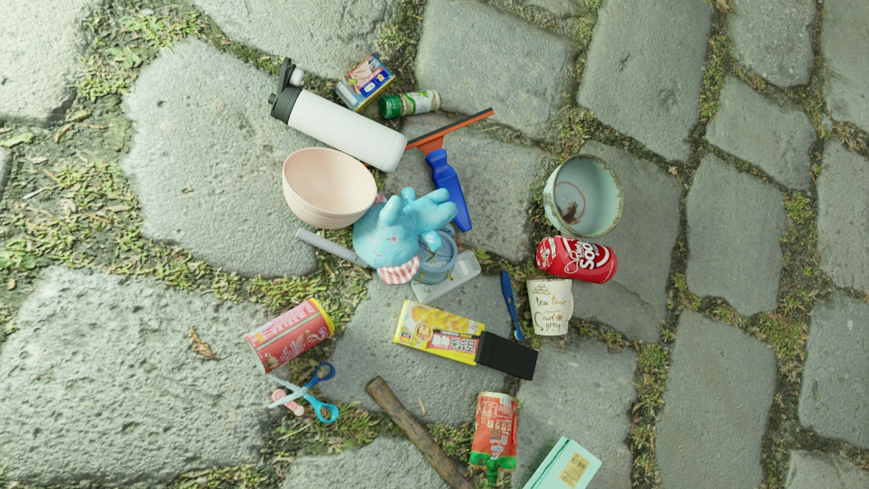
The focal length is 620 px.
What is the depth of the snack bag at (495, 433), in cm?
106.6
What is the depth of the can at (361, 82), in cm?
106.9
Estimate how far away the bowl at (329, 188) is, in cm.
99.3
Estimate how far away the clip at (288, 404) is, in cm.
96.0
